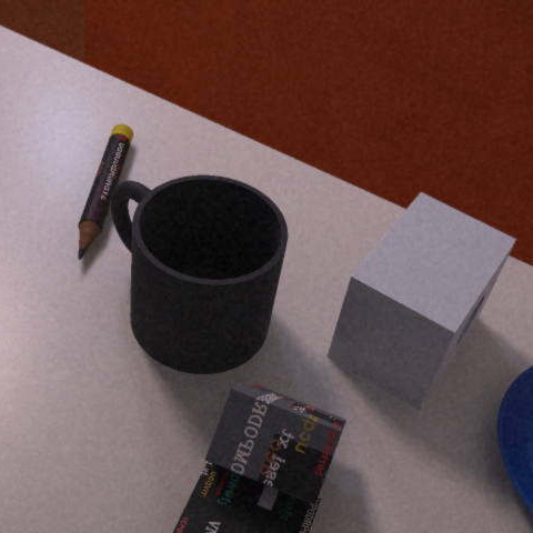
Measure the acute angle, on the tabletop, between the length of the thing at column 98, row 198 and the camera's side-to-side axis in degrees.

84

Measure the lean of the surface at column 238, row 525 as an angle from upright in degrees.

90

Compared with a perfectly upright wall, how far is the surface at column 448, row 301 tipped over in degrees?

90

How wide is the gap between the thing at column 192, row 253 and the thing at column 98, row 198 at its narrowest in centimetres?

2.0

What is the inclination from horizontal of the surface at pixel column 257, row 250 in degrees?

90

